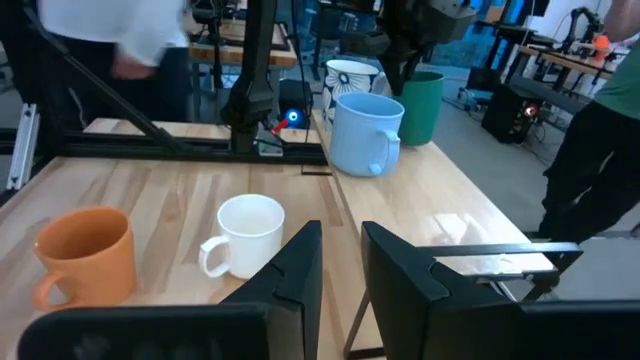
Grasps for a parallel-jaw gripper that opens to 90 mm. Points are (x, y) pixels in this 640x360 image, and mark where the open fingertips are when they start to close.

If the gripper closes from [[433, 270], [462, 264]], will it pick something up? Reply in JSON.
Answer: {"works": false, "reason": "too_narrow"}

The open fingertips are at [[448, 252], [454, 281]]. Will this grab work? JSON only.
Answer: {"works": true}

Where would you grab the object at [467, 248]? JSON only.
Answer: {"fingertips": [[440, 254], [457, 281]]}

